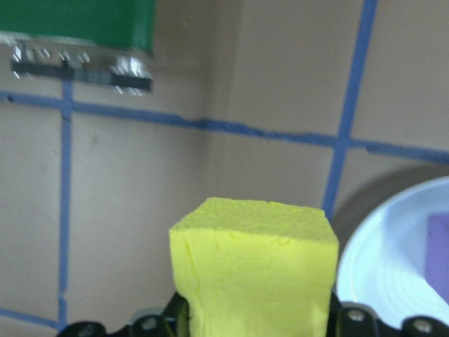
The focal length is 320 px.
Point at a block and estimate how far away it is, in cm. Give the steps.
Pixel: (252, 269)
Edges: (172, 267), (336, 267)
Apparent span = 336 - 172 = 164 px
Real span ≈ 5.8 cm
Depth = focal length · real span / apparent span = 320 · 5.8 / 164 = 11.3 cm
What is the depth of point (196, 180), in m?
0.291
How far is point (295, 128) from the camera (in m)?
0.270
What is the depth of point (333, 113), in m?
0.262
